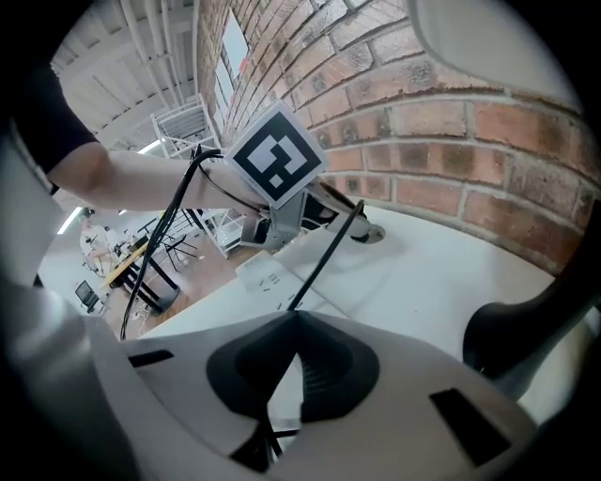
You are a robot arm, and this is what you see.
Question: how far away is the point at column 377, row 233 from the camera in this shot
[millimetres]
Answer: 211mm

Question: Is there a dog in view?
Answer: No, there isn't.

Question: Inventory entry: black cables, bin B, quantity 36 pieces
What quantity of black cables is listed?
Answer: 36 pieces

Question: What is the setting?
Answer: It is an indoor workspace with a white table beside a brick wall.

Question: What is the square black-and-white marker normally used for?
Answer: Visual tracking by a camera

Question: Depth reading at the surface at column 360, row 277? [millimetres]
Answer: 158mm

